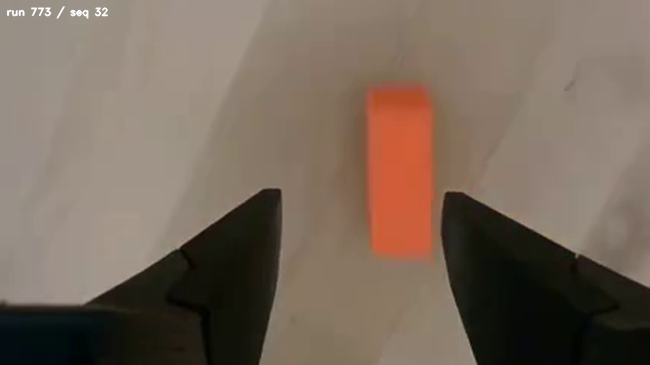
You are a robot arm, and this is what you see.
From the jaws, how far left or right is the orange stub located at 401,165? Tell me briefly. Should be 0.019 m to the right.
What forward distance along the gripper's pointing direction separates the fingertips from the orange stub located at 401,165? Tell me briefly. Still 0.054 m.
